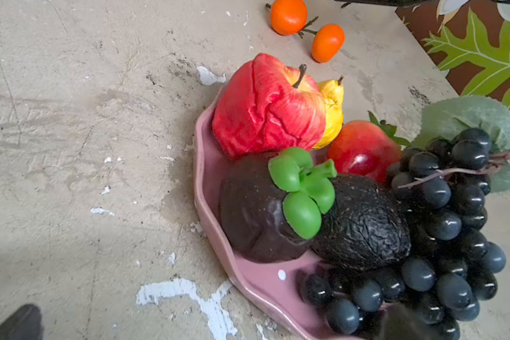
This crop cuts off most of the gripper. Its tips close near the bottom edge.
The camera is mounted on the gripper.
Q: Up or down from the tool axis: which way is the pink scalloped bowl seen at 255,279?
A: Shift down.
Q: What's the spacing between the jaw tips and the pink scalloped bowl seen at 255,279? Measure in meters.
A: Something like 0.123 m.
